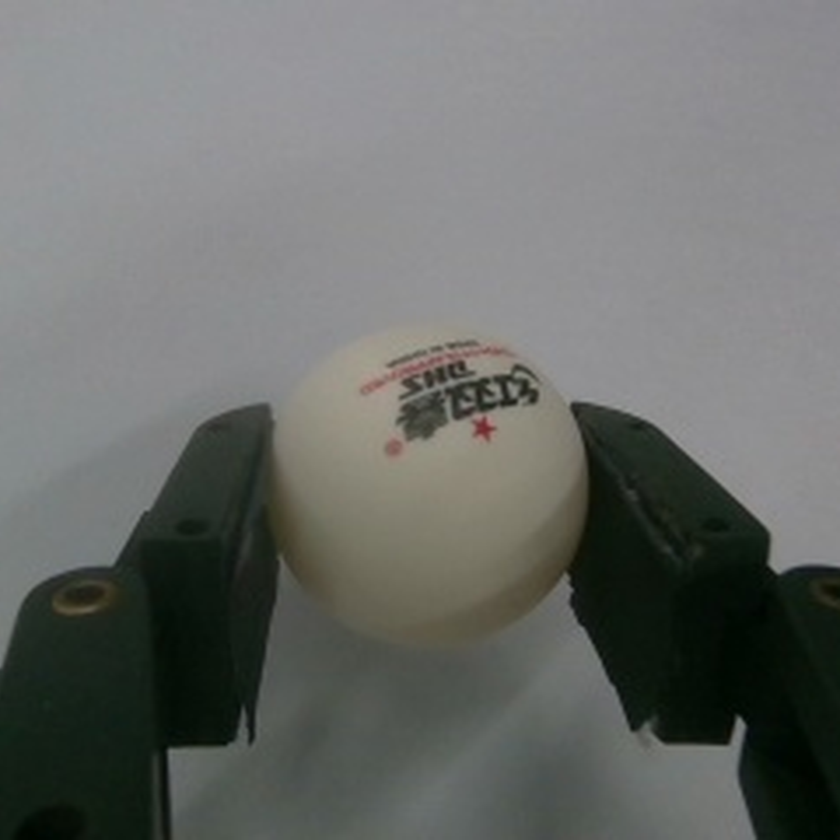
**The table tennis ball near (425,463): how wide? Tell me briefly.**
I'd estimate 3.1 centimetres.

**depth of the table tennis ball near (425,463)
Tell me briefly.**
Depth: 6.5 centimetres.

